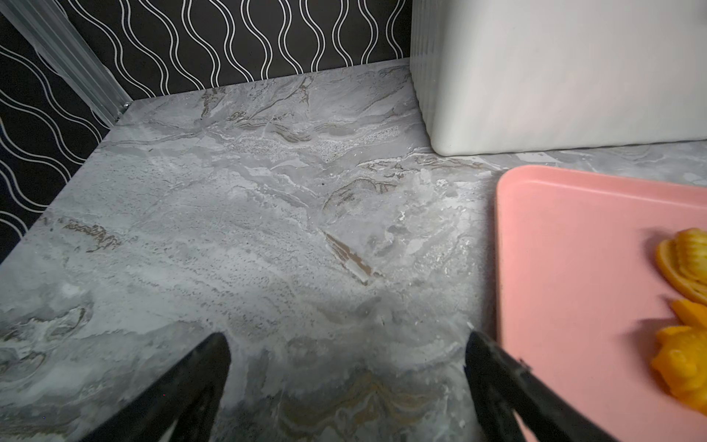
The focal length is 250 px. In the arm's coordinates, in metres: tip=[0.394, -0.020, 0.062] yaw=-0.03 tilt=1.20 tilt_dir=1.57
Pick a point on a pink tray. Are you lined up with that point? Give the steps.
Pink tray: at (585, 293)
Spot straight below the gripper: (356, 376)
Offset right in the picture ~ 0.135 m
Offset up in the picture ~ 0.035 m
Picture right, in the arm's axes = (cos(yaw), sin(yaw)) = (cos(-0.03), sin(-0.03)) = (1.000, -0.030)
Picture up, in the arm's axes = (-sin(yaw), cos(yaw)) = (0.030, 1.000)
Move = offset right * picture right + offset up * picture up = 0.135 * (1.000, -0.030) + 0.035 * (0.030, 1.000) = (0.136, 0.031) m
New position = tip + move = (0.394, -0.020) + (0.136, 0.031) = (0.530, 0.011) m
Length of the move = sqrt(0.136**2 + 0.031**2) = 0.139 m
Lined up (within 0.02 m)? 0.139 >= 0.02, so no
